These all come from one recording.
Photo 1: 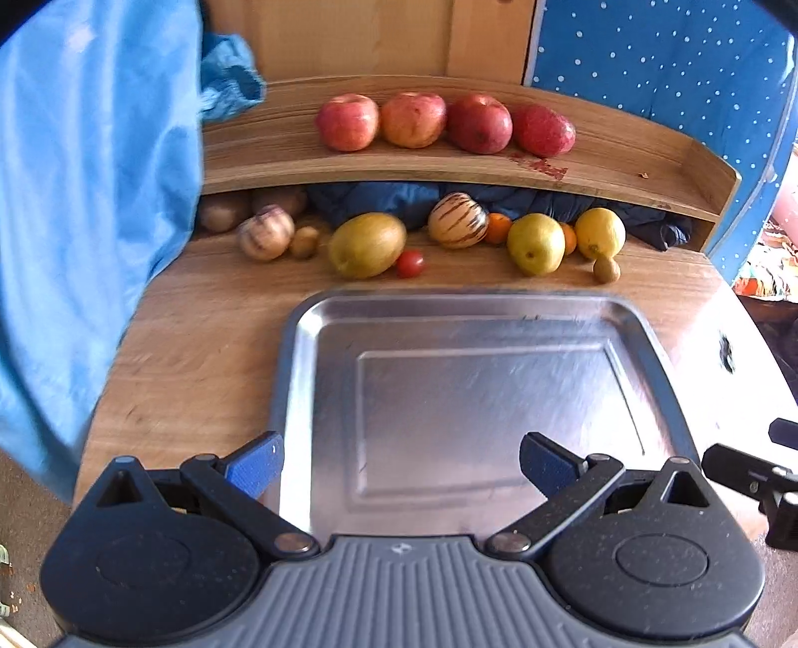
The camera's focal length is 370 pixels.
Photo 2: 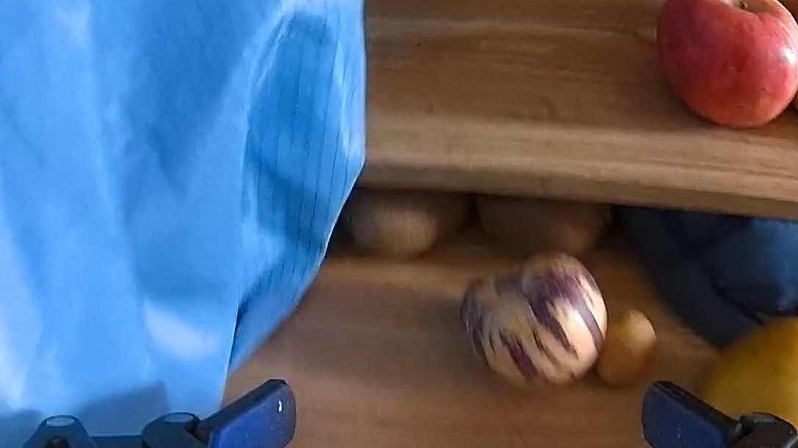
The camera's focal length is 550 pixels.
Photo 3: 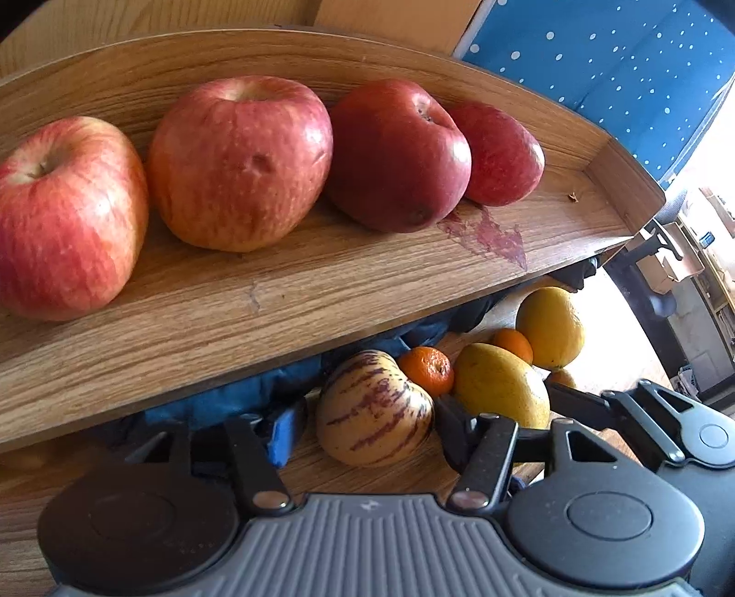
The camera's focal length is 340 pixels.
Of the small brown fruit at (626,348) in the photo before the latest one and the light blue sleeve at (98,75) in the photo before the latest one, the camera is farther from the small brown fruit.
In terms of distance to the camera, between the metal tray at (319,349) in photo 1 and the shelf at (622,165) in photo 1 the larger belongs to the shelf.
